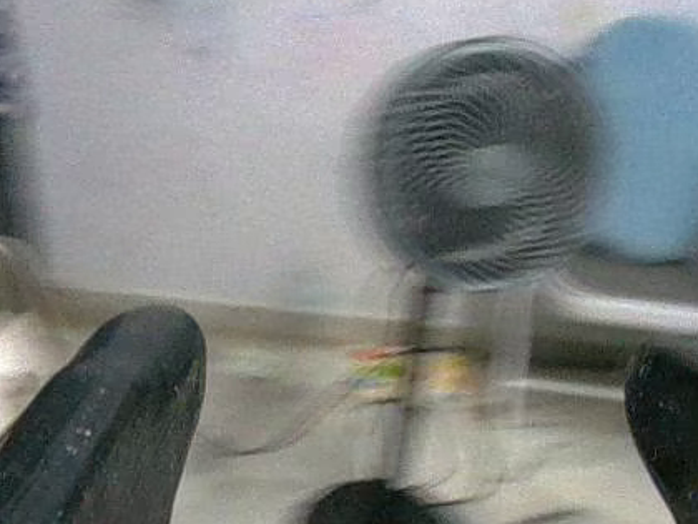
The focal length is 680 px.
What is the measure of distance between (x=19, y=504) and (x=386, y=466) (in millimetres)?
951

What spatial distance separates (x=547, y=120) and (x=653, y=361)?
25.57 inches

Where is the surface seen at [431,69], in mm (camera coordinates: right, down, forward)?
(80, -186, 671)

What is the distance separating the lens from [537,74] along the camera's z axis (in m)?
0.687

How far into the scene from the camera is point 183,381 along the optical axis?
0.289 feet

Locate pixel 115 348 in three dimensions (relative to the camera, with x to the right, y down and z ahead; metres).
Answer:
(-0.027, 0.010, 0.080)

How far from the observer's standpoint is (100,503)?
0.206 feet

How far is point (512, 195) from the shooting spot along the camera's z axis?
0.721 meters

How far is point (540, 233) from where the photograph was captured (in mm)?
743

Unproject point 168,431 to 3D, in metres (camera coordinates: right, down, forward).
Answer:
(-0.022, 0.021, 0.082)

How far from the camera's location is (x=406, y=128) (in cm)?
68.4

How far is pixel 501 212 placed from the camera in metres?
0.727

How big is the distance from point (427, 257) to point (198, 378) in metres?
0.635

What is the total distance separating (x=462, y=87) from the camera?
0.680 metres

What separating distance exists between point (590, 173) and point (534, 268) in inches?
4.64

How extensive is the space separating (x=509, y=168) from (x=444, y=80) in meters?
0.114

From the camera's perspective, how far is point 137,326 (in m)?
0.087
